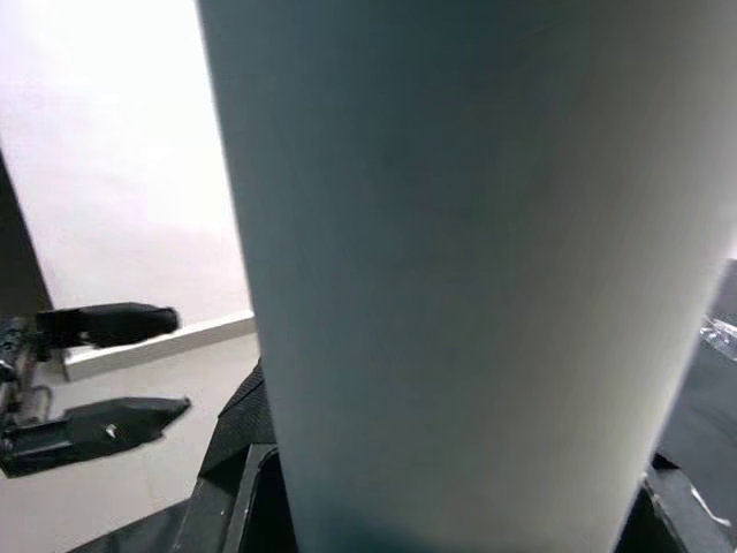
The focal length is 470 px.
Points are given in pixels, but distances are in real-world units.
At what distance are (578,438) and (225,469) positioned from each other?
0.165 feet

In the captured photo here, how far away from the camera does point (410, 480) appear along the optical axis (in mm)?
62

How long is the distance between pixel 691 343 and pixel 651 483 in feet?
0.080

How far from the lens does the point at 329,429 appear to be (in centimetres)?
6.3

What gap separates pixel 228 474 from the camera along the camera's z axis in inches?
2.76

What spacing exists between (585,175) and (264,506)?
62 mm

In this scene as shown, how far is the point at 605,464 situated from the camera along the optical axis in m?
0.064

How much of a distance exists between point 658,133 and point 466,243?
0.073 ft

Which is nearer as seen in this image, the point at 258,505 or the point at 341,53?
the point at 341,53

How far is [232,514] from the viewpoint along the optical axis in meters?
0.065

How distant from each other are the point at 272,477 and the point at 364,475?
1.9 centimetres

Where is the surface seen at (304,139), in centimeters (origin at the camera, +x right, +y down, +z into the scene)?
(-0.7, -1.4, 5.1)

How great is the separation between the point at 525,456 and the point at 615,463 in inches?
0.57

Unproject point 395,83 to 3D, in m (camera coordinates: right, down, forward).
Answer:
(0.003, -0.019, 0.047)

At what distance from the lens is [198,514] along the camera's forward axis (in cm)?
6.5

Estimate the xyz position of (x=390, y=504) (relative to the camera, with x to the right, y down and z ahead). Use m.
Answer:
(0.003, 0.031, 0.062)

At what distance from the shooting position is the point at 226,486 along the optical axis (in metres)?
0.068

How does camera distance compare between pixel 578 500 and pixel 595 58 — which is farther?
pixel 578 500

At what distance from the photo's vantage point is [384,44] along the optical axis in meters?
0.045

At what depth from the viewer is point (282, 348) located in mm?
63
